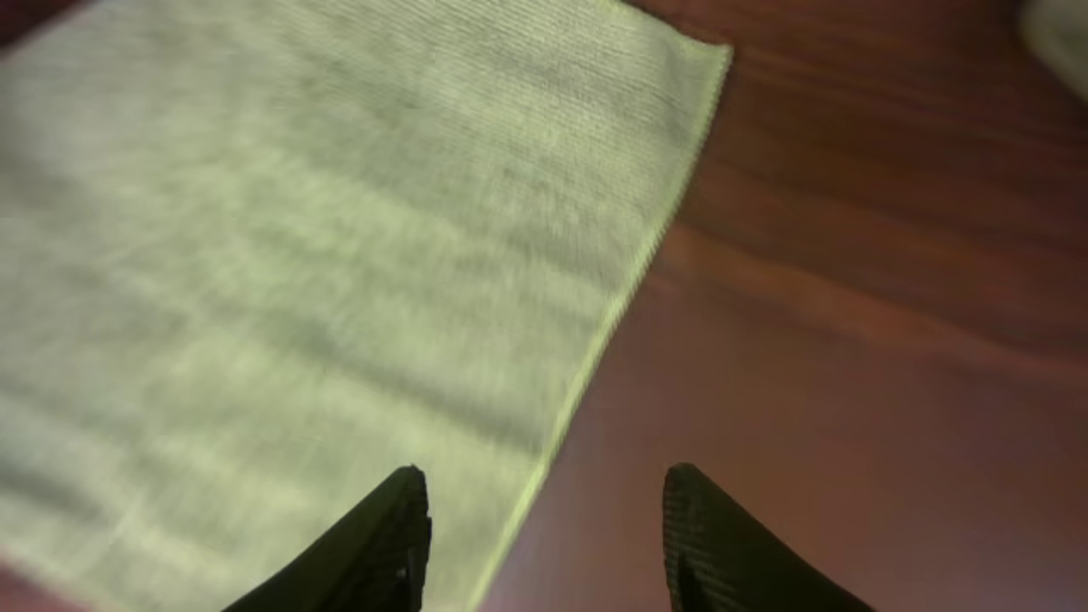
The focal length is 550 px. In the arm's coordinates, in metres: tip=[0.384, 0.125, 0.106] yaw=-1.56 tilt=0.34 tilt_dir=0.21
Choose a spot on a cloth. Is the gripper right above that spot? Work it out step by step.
Cloth: pixel (342, 189)
Spot straight below the gripper: (561, 367)
Error right in the picture ≈ -0.082 m
Error up in the picture ≈ 0.066 m
Picture right, in the arm's axes = (cos(yaw), sin(yaw)) = (cos(-1.56), sin(-1.56)) = (0.011, -1.000)
Picture up, in the arm's axes = (-sin(yaw), cos(yaw)) = (1.000, 0.011)
Move = error right × picture right + error up × picture up = -0.082 × (0.011, -1.000) + 0.066 × (1.000, 0.011) = (0.065, 0.083) m
Target = tip + move = (0.384, 0.125) + (0.065, 0.083) = (0.449, 0.208) m
Distance to move = √(0.065² + 0.083²) = 0.105 m
Lined up (within 0.02 m)? 0.105 ≥ 0.02, so no
